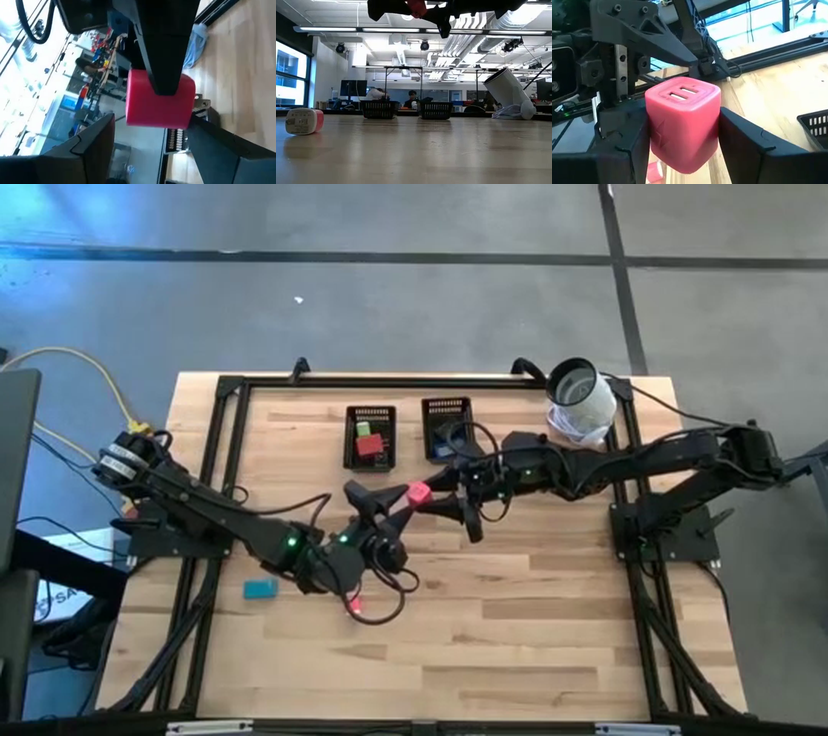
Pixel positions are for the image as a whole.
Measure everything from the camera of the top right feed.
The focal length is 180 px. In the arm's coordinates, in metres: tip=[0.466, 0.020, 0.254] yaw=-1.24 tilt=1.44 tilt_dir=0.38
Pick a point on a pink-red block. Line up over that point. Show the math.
Pink-red block: at (682, 121)
Going straight down, the gripper lands at: (687, 115)
Error right in the picture ≈ 0.000 m
Error up in the picture ≈ -0.021 m
Picture right, in the arm's axes = (cos(yaw), sin(yaw)) = (cos(-1.24), sin(-1.24)) = (0.325, -0.946)
Picture up, in the arm's axes = (-sin(yaw), cos(yaw)) = (0.946, 0.325)
Move = error right * picture right + error up * picture up = 0.000 * (0.325, -0.946) + (-0.021) * (0.946, 0.325) = (-0.020, -0.007) m
Target = tip + move = (0.466, 0.020) + (-0.020, -0.007) = (0.446, 0.013) m
Distance to move = sqrt((-0.020)^2 + (-0.007)^2) = 0.021 m
Lined up before moving (within 0.02 m)? 0.021 >= 0.02, so no
